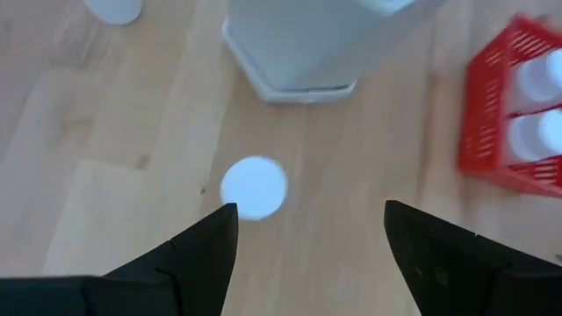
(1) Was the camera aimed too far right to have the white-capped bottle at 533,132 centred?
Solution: no
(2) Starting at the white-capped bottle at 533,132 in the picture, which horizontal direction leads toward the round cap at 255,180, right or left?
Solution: left
